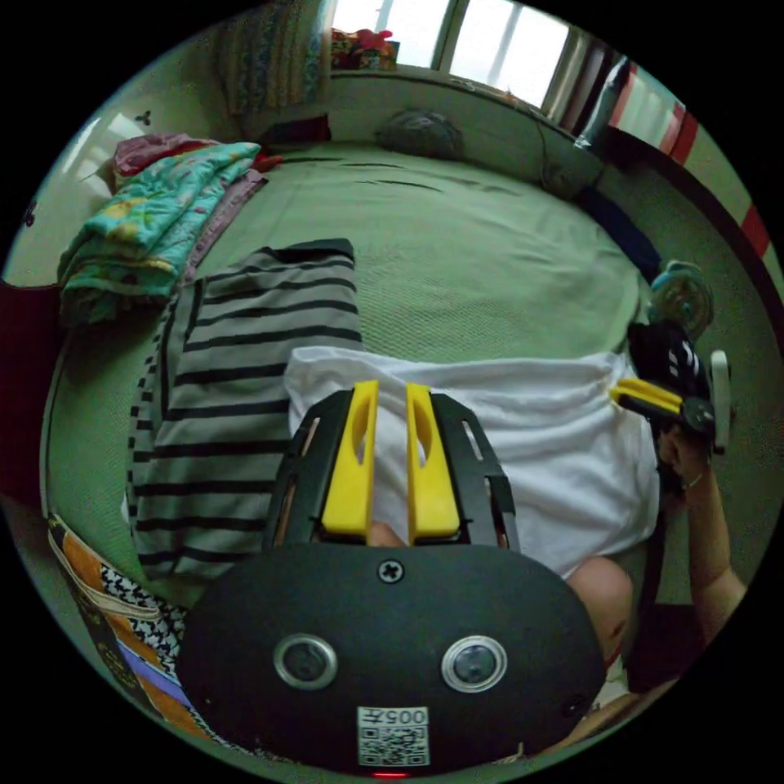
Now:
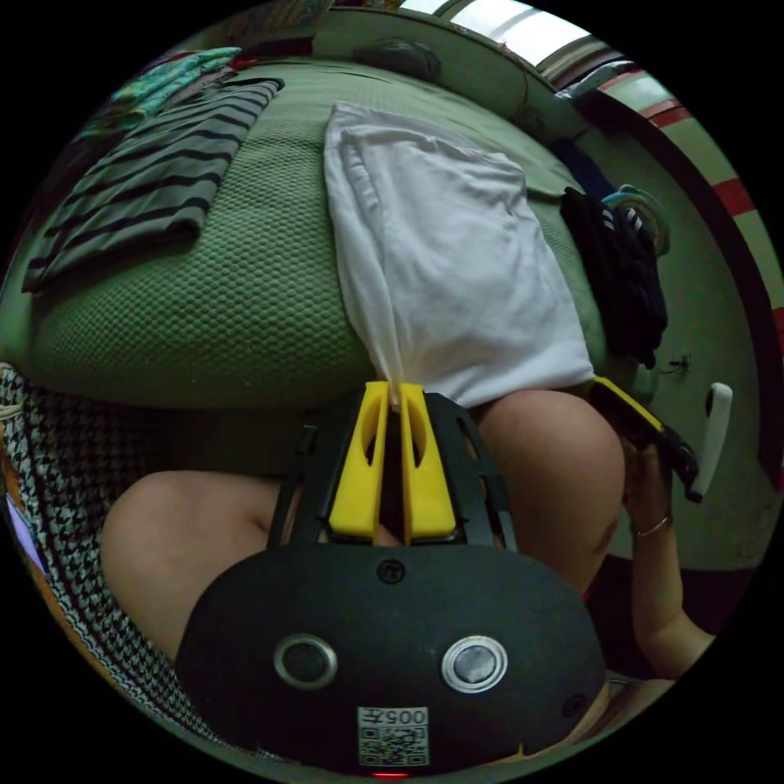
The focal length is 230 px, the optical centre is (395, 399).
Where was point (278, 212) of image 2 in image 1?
hidden
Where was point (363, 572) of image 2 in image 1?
on the gripper
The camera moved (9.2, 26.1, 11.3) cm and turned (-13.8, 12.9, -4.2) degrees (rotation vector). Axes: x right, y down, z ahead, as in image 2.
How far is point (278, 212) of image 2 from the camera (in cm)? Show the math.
Match in image 1: hidden, so can't triangulate
Depth ≈ 14.8 cm
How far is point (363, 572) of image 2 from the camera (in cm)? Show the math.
Match in image 1: it moves with the camera, so can't triangulate
Depth ≈ 4.6 cm
